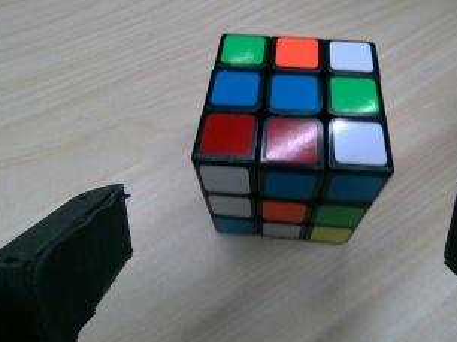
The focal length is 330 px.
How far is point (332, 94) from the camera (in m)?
0.102
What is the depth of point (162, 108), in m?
0.175
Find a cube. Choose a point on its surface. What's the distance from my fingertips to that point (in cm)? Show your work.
Where the fingertips would meet: pixel (286, 200), depth ~ 11.4 cm
Cube: pixel (291, 154), depth ~ 9.1 cm
Ahead = object depth - fingertip depth = 9.1 - 11.4 = -2.3 cm
Right of the fingertips ~ 0.0 cm
Down from the fingertips ~ -1.4 cm
Total distance = sqrt(ahead**2 + right**2 + down**2) = sqrt((-2.3)**2 + 0.0**2 + (-1.4)**2) = 2.7 cm
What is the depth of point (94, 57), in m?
0.197
